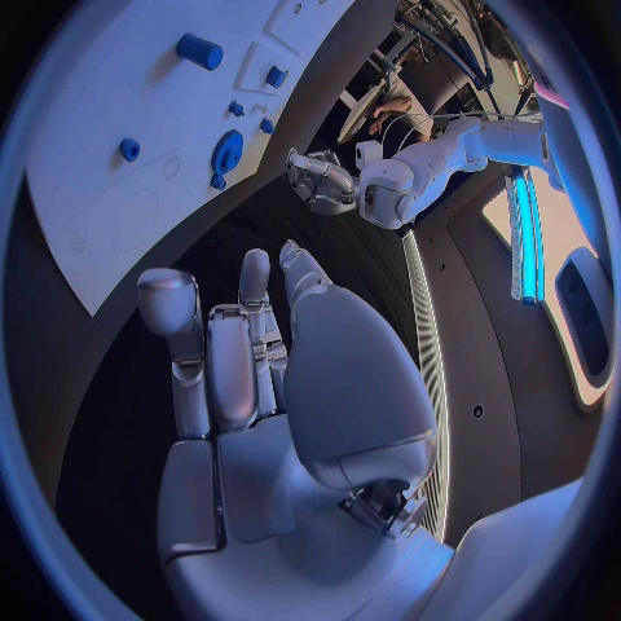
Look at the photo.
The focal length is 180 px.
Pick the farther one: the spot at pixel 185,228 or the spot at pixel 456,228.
the spot at pixel 456,228

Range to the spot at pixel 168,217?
~0.18 metres

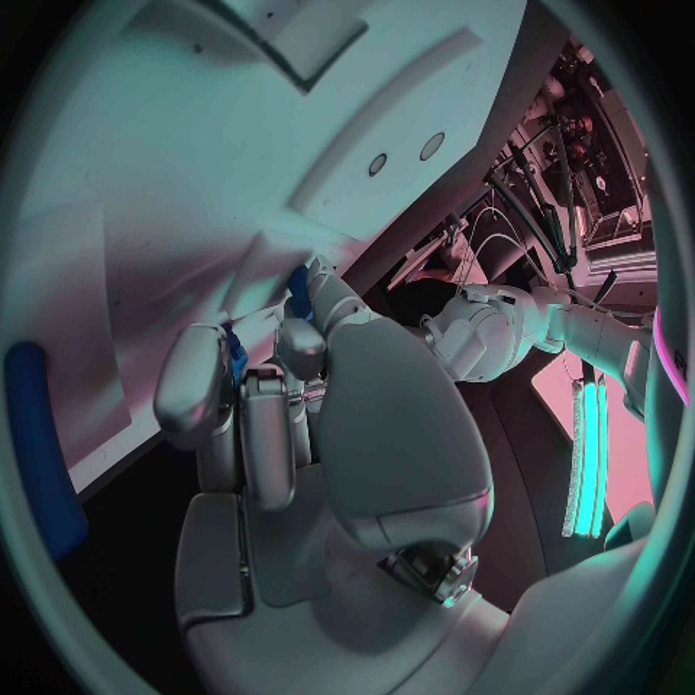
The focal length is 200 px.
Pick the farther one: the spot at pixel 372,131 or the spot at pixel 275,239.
the spot at pixel 275,239

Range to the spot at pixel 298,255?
~0.11 metres

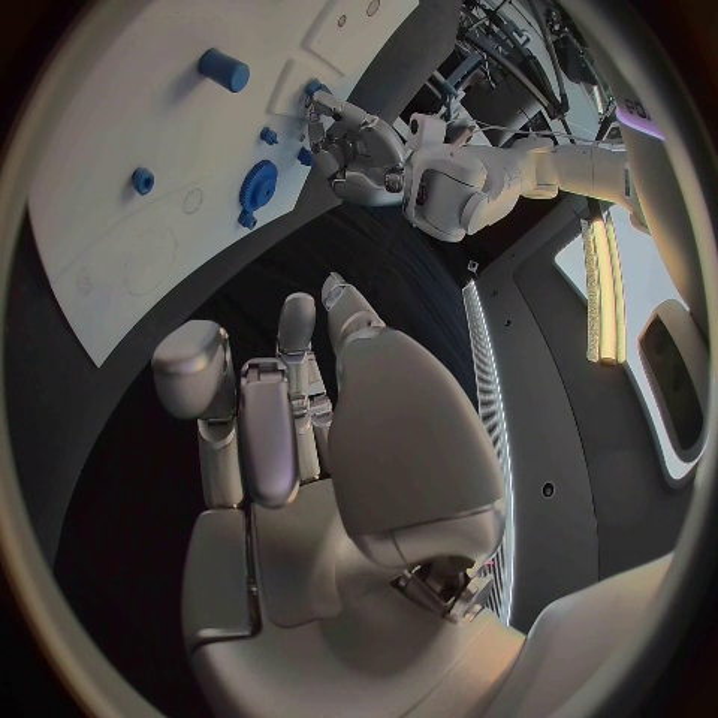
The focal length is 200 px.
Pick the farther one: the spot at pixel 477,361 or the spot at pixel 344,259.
the spot at pixel 477,361

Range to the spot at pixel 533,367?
~1.26 metres

